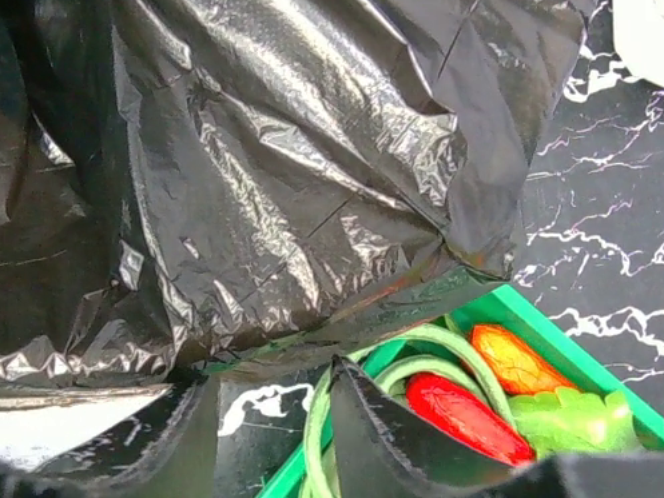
A gripper closing on the orange vegetable at x=525, y=374 needs an opening of about 3.1 centimeters.
From the viewpoint of this photo, the orange vegetable at x=525, y=374 is 34.1 centimeters away.
For the red pepper at x=440, y=401 versus the bag at x=122, y=180, the deeper object is the red pepper.
At its longest, the orange vegetable at x=525, y=374 measures roughly 6.2 centimeters.
